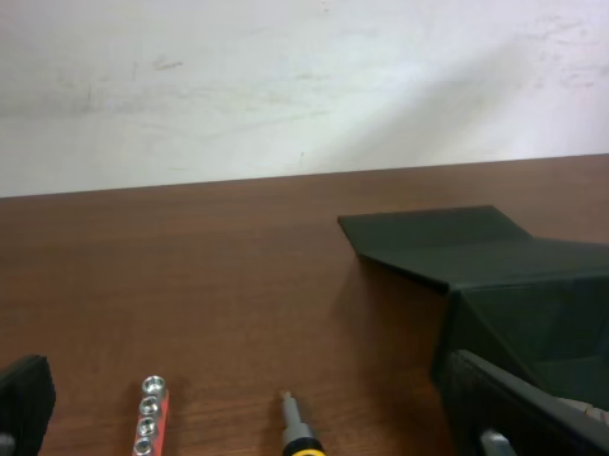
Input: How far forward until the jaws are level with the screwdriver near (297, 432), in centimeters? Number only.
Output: 9.4
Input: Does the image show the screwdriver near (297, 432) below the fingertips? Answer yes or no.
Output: Yes
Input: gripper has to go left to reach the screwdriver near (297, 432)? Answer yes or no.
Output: No
